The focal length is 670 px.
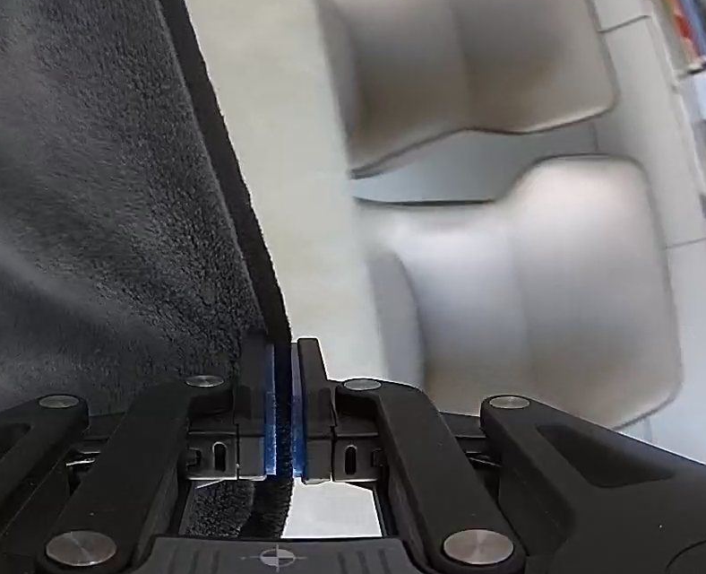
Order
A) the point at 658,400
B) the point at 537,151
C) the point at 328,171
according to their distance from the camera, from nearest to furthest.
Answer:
the point at 328,171
the point at 658,400
the point at 537,151

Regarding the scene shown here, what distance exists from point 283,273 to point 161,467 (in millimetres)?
491

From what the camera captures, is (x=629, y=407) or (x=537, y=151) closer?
(x=629, y=407)

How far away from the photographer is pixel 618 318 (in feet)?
3.228

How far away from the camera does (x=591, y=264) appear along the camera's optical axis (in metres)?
1.000

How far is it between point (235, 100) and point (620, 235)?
68.3cm

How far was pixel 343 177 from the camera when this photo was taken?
2.093 feet

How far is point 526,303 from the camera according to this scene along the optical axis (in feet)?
3.500

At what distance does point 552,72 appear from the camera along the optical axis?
993mm

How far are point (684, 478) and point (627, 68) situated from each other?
3.866ft

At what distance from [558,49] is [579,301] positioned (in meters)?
0.401

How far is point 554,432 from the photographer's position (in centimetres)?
8.9

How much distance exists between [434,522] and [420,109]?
107.7 cm

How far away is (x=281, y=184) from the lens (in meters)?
0.576

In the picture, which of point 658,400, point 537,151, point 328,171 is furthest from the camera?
point 537,151

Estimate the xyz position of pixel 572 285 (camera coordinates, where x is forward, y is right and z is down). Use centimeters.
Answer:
(101.5, 34.4, 0.4)

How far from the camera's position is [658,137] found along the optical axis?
3.482ft

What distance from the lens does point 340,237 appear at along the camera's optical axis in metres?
0.621

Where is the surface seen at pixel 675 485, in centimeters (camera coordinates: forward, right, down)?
(7.0, 3.8, 2.4)

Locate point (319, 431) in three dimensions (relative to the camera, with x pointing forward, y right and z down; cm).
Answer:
(10.3, -0.5, 2.3)

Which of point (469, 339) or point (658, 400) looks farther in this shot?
point (469, 339)

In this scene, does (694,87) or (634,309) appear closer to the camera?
(634,309)

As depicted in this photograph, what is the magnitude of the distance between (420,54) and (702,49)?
57.1 cm
